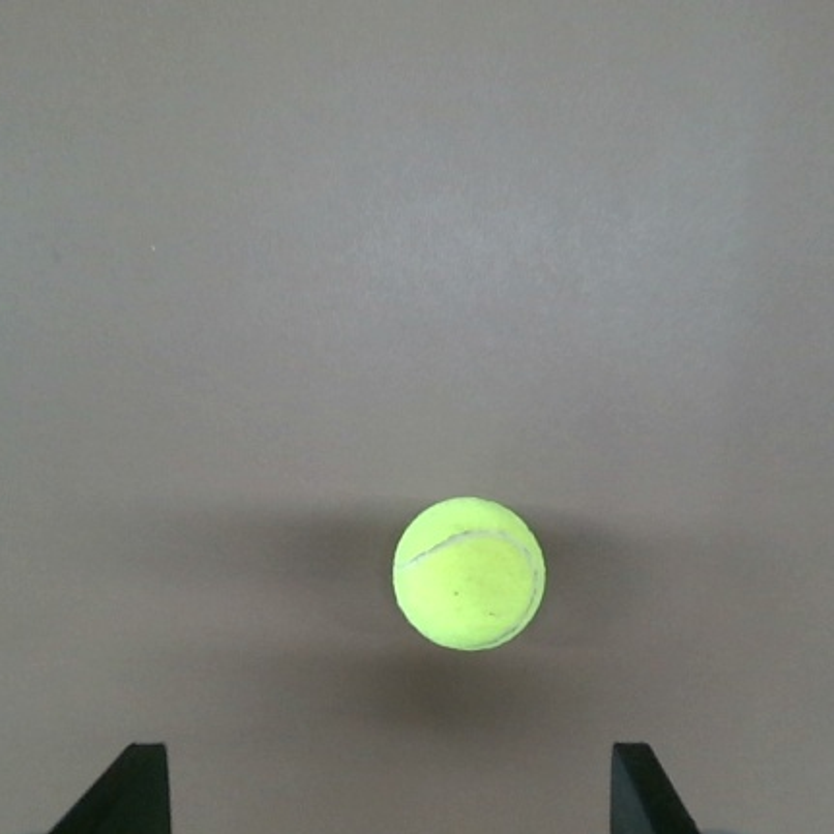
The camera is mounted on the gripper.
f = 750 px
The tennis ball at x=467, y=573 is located 14cm from the end effector's fingertips.
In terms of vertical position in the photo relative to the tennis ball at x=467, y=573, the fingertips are further down.
